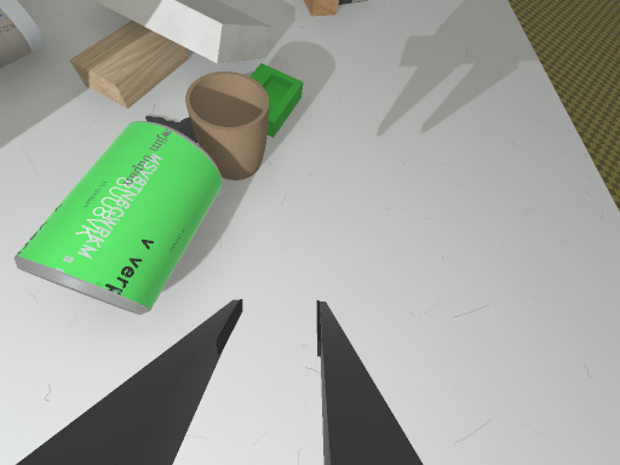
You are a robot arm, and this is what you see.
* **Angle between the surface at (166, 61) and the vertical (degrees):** 0
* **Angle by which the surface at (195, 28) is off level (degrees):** 64
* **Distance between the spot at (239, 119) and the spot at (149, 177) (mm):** 117
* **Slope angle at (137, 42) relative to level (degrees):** 0
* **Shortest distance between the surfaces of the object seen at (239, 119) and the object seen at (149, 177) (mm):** 13
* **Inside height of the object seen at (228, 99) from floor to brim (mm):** 64
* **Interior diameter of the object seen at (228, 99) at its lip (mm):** 53
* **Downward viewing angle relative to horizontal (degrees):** 64
